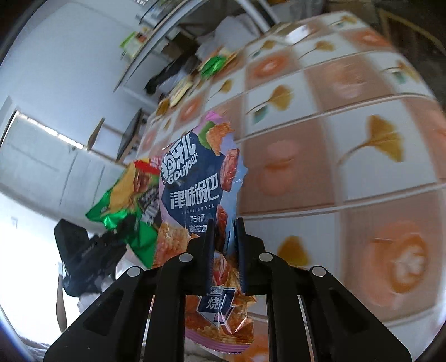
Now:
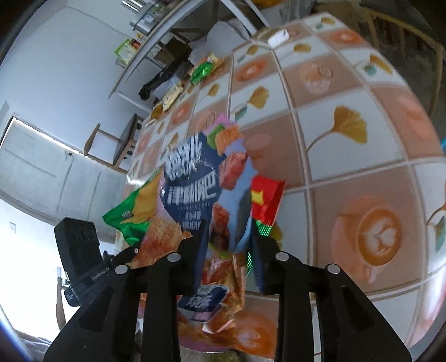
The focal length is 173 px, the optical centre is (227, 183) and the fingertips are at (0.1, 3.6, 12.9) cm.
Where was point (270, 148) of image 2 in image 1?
[297, 157]
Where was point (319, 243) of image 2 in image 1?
[348, 271]
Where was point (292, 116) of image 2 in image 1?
[320, 121]
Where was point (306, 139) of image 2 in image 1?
[337, 151]
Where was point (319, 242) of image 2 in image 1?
[348, 269]
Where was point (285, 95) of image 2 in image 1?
[311, 97]
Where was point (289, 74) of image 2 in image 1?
[313, 74]
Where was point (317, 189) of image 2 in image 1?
[350, 210]
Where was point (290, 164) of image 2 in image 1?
[320, 178]
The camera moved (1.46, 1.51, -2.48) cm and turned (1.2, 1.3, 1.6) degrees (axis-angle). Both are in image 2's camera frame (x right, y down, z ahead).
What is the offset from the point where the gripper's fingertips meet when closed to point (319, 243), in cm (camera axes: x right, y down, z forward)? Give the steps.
Match in image 1: (348, 271)
Lens distortion: too large to triangulate
Depth ~ 11.3 cm
Right of the camera ~ 7.0 cm
Down from the camera ~ 4.6 cm
Offset = (right, down, depth) - fingertips = (7.0, 4.6, 11.3) - (0.1, 3.6, 12.9) = (6.9, 1.0, -1.6) cm
Would closing now pinch that exact spot? no
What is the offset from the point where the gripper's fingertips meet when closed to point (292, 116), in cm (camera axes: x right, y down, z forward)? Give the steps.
Match in image 1: (320, 121)
Lens distortion: too large to triangulate
Depth ~ 17.2 cm
Right of the camera ~ 7.2 cm
Down from the camera ~ -7.5 cm
Offset = (right, down, depth) - fingertips = (7.2, -7.5, 17.2) - (0.1, 3.6, 12.9) = (7.1, -11.1, 4.3) cm
Would closing now pinch that exact spot? no
